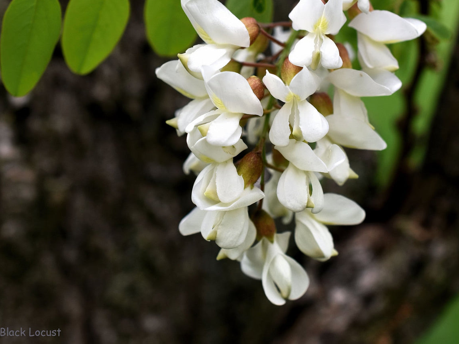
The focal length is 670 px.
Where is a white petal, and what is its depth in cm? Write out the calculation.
Location: (384, 27)
Edges: (351, 20), (419, 34)
Span in the image = sqrt((419 - 351)**2 + (34 - 20)**2) = 69 px
Physical span ~ 1.9 cm
Depth = focal length * physical span / span in the image = 670 * 1.9 / 69 = 18.4 cm
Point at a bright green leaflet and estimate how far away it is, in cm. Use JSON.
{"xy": [28, 37], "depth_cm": 20.5}
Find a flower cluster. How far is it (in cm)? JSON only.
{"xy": [281, 110], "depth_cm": 16.7}
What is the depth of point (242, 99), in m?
0.165
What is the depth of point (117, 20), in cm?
22.1
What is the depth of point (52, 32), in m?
0.206
